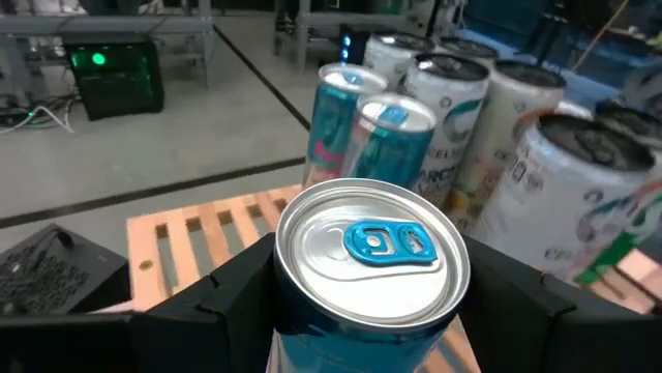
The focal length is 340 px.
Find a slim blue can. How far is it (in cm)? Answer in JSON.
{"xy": [368, 258], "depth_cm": 9.3}
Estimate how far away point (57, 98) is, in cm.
217.9
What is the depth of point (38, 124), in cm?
205.9
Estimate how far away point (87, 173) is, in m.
1.762
